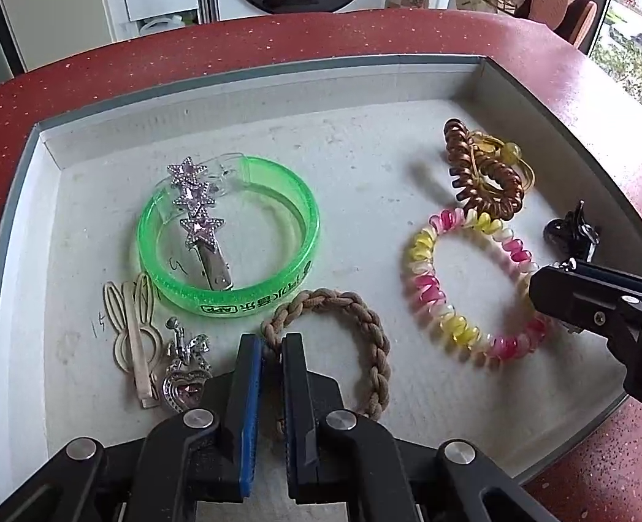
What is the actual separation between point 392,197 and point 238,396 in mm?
123

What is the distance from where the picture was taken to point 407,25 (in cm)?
32.1

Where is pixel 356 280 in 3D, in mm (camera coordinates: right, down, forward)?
(14, 8, 150)

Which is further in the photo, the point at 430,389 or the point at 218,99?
the point at 218,99

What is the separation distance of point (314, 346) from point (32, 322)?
11.5cm

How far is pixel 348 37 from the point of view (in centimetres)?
29.0

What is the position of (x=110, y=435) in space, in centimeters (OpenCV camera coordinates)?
(-7.2, 6.3, 10.8)

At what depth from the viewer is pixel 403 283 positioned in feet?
0.497

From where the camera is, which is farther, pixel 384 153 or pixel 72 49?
pixel 72 49

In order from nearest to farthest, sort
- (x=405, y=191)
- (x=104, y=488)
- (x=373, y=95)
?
(x=104, y=488) < (x=405, y=191) < (x=373, y=95)

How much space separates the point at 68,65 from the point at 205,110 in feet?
0.674

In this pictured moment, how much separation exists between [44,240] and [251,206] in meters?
0.103

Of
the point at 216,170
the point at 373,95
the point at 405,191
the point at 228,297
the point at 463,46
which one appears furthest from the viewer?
the point at 463,46

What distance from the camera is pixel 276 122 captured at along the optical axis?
0.670 ft

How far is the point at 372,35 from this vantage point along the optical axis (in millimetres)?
298

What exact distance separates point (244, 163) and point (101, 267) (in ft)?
0.260

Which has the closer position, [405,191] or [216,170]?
[216,170]

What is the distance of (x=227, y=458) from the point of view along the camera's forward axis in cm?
7.0

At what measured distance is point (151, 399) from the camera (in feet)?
0.381

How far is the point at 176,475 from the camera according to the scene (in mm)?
59

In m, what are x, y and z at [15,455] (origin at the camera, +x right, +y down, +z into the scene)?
(-0.097, 0.066, 0.081)

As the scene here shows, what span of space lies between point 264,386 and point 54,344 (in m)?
0.088

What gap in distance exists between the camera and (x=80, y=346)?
0.406 ft
